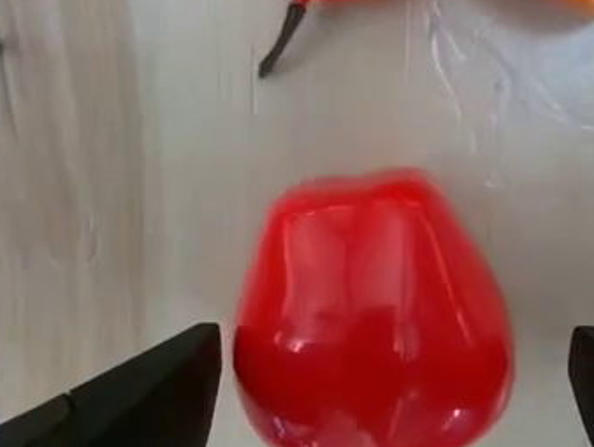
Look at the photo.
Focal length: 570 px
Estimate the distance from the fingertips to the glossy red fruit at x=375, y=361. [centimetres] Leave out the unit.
2.0
